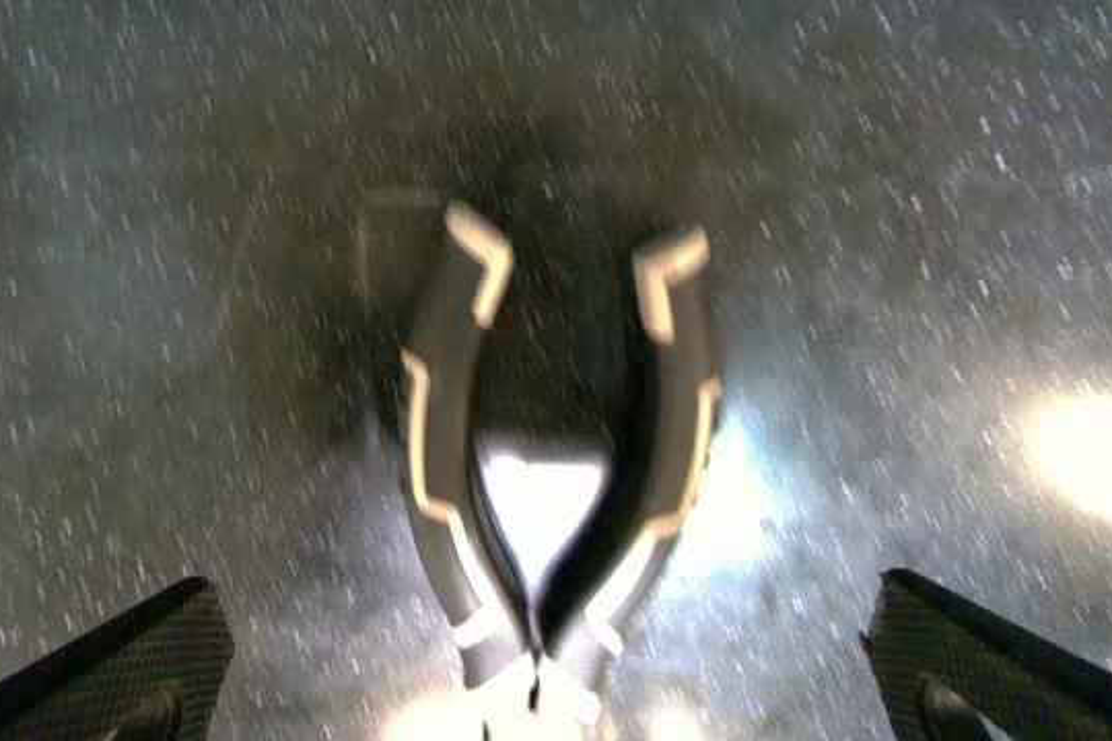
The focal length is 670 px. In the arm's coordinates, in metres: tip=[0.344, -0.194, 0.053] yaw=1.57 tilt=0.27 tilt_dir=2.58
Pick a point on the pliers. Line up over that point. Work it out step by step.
Pliers: pixel (538, 647)
Where the gripper would land: (517, 503)
Error right in the picture ≈ 0.004 m
Error up in the picture ≈ -0.032 m
Picture right, in the arm's axes = (cos(yaw), sin(yaw)) = (cos(1.57), sin(1.57)) = (0.001, 1.000)
Picture up, in the arm's axes = (-sin(yaw), cos(yaw)) = (-1.000, 0.001)
Move = error right × picture right + error up × picture up = 0.004 × (0.001, 1.000) + (-0.032) × (-1.000, 0.001) = (0.032, 0.004) m
New position = tip + move = (0.344, -0.194) + (0.032, 0.004) = (0.376, -0.190) m
Distance to move = √(0.032² + 0.004²) = 0.032 m
Lined up before moving (within 0.02 m)? 0.032 ≥ 0.02, so no
